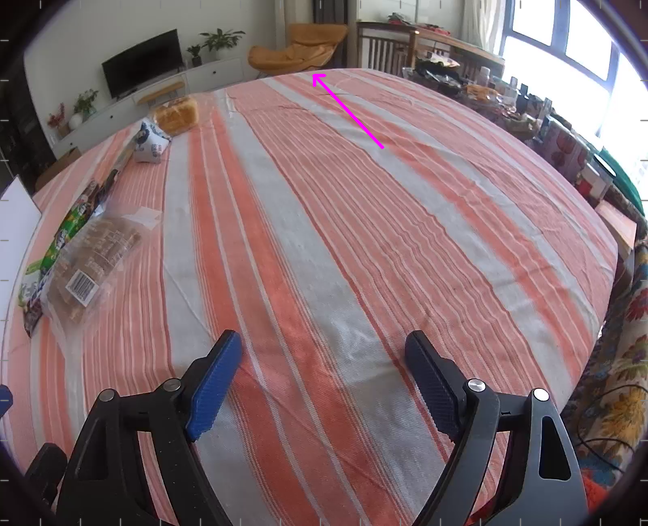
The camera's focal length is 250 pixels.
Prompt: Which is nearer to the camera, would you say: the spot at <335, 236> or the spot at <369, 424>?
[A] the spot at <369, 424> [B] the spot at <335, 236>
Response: [A] the spot at <369, 424>

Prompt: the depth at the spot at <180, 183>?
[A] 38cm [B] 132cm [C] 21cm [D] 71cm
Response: [C] 21cm

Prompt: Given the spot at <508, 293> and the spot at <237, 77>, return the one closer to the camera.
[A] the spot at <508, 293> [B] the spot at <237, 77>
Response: [A] the spot at <508, 293>

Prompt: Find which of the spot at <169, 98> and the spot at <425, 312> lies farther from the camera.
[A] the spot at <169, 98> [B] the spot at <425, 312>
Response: [A] the spot at <169, 98>

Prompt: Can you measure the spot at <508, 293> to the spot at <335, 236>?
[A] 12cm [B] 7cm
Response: [A] 12cm

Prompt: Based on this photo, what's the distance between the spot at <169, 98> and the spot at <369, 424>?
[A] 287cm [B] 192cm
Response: [A] 287cm

